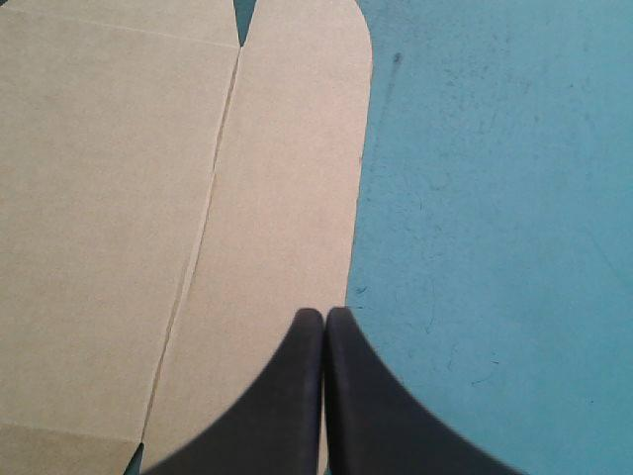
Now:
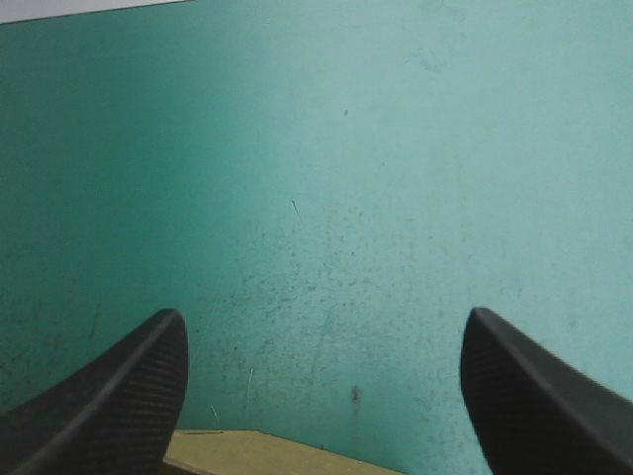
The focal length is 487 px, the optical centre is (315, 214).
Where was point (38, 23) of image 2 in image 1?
out of view
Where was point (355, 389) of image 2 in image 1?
[398, 52]
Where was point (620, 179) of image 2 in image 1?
out of view
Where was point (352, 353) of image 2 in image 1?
[401, 30]
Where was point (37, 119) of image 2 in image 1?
out of view
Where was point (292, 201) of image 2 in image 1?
out of view
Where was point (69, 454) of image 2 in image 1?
on the gripper
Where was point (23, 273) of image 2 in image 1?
out of view
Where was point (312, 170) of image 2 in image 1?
out of view
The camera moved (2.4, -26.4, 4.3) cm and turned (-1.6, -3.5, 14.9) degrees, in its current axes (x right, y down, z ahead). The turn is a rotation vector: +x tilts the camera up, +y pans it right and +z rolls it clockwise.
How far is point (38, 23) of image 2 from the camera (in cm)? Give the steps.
In image 1: out of view, so can't triangulate
Estimated depth ≈ 47.8 cm
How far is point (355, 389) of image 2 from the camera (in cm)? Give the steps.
In image 1: (398, 52)
Lens distortion: small
With the camera's turn undone = (398, 52) rotated by (1.6, 3.5, -14.9) degrees = (382, 15)
Parallax in y = 15 - 389 = -374 px
Pixels from centre = 15 - 214 = -199 px
Depth = (focal length · move down - pixels from centre · move ahead) / parallax = (487 · (-26.4) - (-199) · 4.3) / (-374) = (-12856.8 - (-855.7)) / (-374) = -12001.1 / (-374) = 32.1 cm
